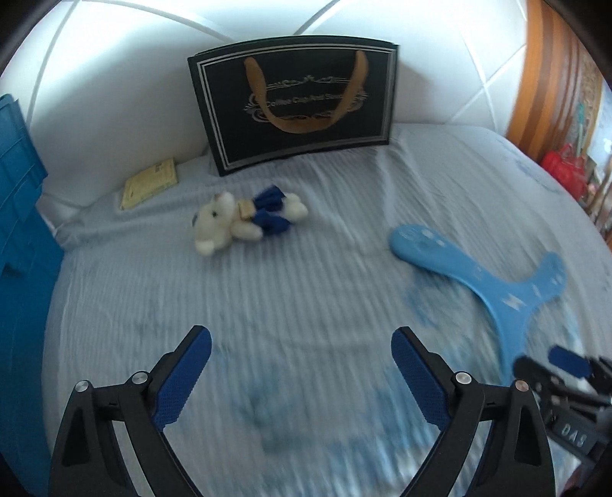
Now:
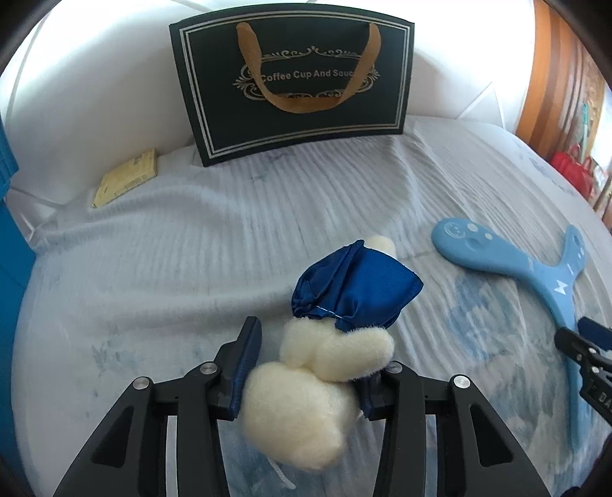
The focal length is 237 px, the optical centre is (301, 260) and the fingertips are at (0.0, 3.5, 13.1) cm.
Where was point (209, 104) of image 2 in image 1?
[223, 126]
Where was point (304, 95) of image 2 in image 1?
[302, 117]
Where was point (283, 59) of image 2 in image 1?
[284, 88]
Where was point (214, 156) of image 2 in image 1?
[228, 168]
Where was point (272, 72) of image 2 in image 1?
[275, 98]
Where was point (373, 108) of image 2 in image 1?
[362, 123]
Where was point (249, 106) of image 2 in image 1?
[257, 127]
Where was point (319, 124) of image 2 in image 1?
[315, 140]
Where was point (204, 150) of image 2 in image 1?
[220, 163]
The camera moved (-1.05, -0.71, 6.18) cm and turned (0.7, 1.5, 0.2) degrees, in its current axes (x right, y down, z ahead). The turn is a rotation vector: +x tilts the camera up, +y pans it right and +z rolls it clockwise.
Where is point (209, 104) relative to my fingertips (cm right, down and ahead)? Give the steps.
Match in image 1: (223, 126)
Lens distortion: too large to triangulate
Depth ≈ 18.8 cm
Right of the camera ≈ -9.4 cm
Down from the camera ≈ -15.8 cm
From the fingertips = (right, down, depth) - fingertips = (-9.4, -15.8, 18.8) - (0.0, 3.5, 13.1) = (-9.4, -19.3, 5.7) cm
Between the fingers? no
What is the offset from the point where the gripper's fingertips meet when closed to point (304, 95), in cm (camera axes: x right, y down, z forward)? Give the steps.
Match in image 1: (302, 117)
Lens distortion: too large to triangulate
Depth ≈ 20.6 cm
Right of the camera ≈ 0.3 cm
Down from the camera ≈ -17.5 cm
From the fingertips = (right, down, depth) - fingertips = (0.3, -17.5, 20.6) - (0.0, 3.5, 13.1) = (0.3, -21.0, 7.5) cm
Between the fingers? no
